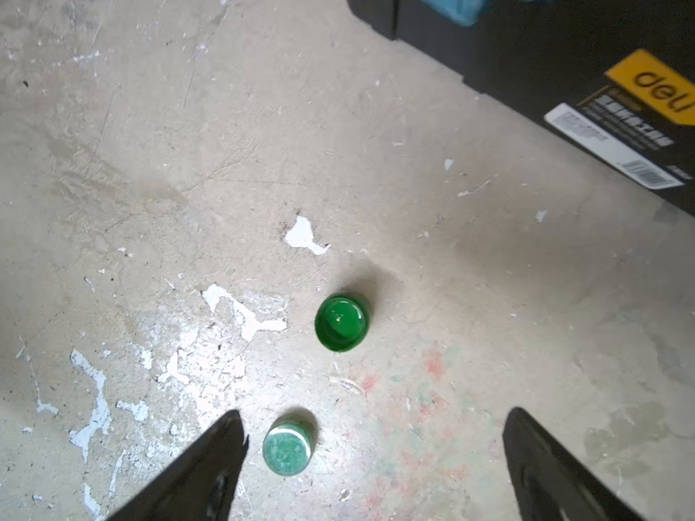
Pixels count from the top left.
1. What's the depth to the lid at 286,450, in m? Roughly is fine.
approximately 0.20 m
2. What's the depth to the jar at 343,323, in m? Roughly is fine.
approximately 0.18 m
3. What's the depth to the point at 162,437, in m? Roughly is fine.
approximately 0.22 m
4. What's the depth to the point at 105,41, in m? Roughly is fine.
approximately 0.22 m
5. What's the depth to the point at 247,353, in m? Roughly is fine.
approximately 0.21 m
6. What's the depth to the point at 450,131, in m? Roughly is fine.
approximately 0.20 m
